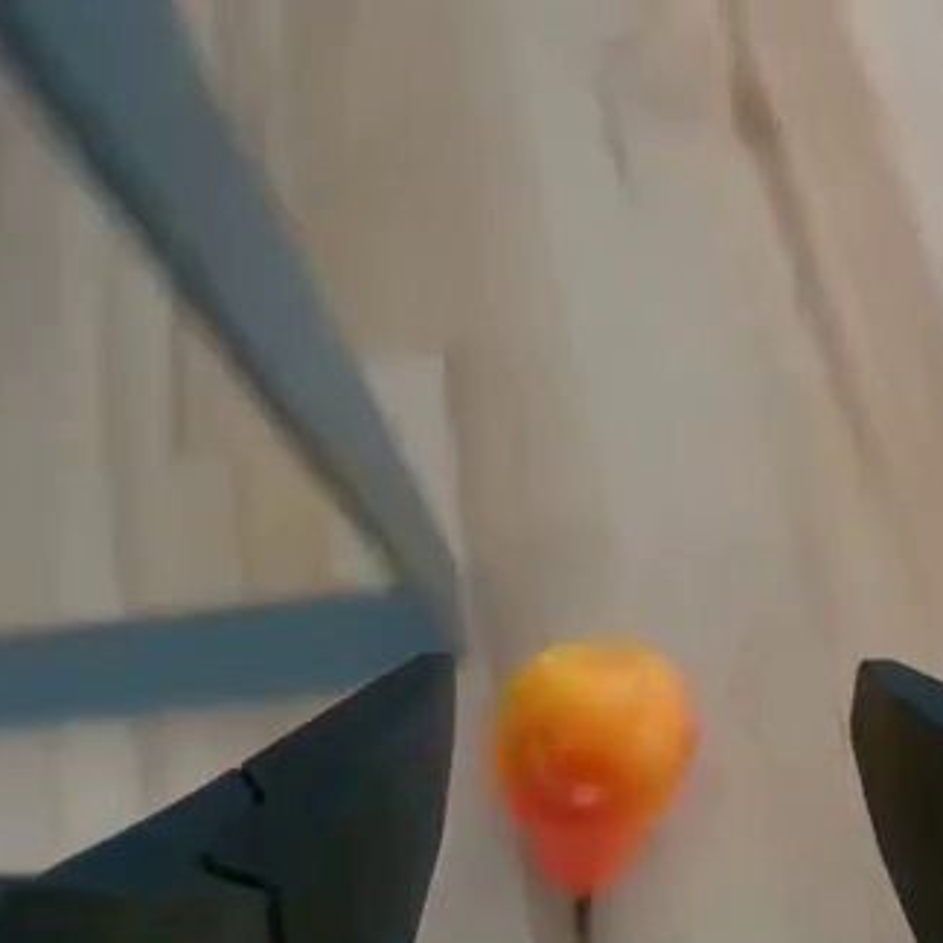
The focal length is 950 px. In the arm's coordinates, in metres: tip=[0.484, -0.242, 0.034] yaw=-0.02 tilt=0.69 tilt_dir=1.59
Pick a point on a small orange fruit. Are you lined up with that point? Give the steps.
Small orange fruit: pixel (592, 761)
Where the gripper would land if it went straight down: (666, 709)
Gap right in the image ~ -0.010 m
Gap up in the image ~ -0.007 m
Image right, in the arm's axes = (cos(yaw), sin(yaw)) = (cos(-0.02), sin(-0.02)) = (1.000, -0.020)
Image up, in the arm's axes = (-sin(yaw), cos(yaw)) = (0.020, 1.000)
Move = gap right * image right + gap up * image up = -0.010 * (1.000, -0.020) + (-0.007) * (0.020, 1.000) = (-0.010, -0.007) m
Target = tip + move = (0.484, -0.242) + (-0.010, -0.007) = (0.474, -0.249) m
Distance to move = sqrt((-0.010)**2 + (-0.007)**2) = 0.012 m
Lined up (within 0.02 m)? 0.012 < 0.02, so yes
